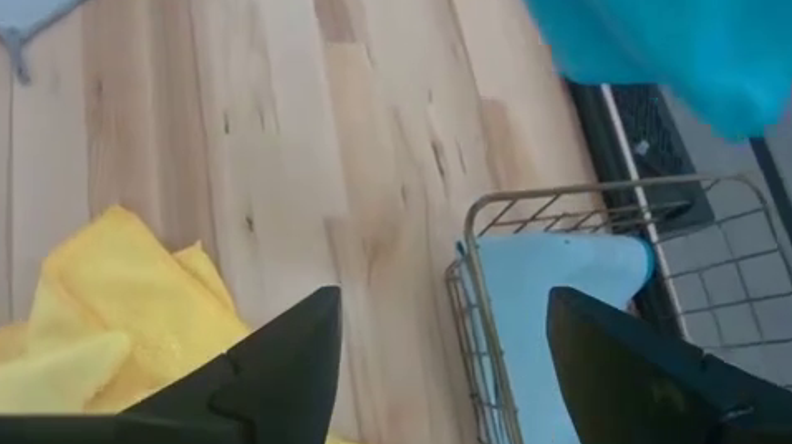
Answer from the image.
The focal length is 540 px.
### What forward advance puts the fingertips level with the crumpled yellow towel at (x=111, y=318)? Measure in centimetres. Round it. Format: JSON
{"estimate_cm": 19}

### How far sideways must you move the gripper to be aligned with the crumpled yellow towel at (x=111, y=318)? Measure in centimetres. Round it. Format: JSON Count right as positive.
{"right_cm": -19}

